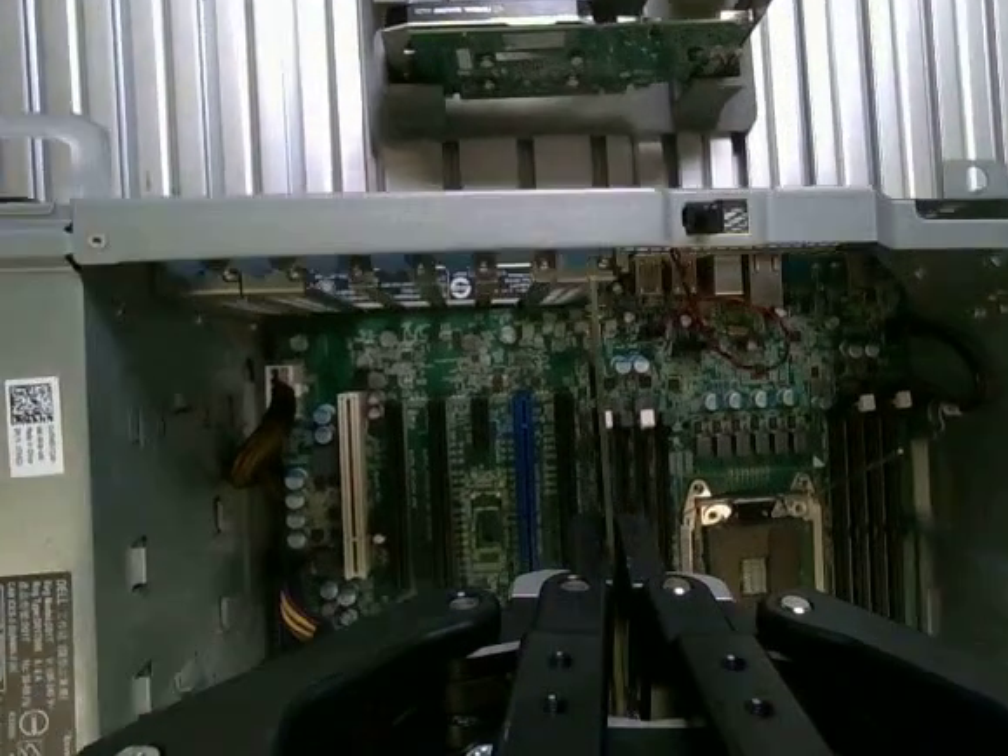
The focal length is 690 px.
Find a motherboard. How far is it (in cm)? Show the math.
Position in the image: (667, 398)
Edges: (287, 453), (827, 416)
Apparent size = √((827 - 287)² + (453 - 416)²) = 541 px
Actual size ≈ 27.6 cm
Distance from the camera = focal length · actual size / apparent size = 690 · 27.6 / 541 = 35.2 cm
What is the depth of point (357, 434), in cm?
31.9
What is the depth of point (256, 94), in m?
0.35
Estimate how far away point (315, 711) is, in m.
0.08
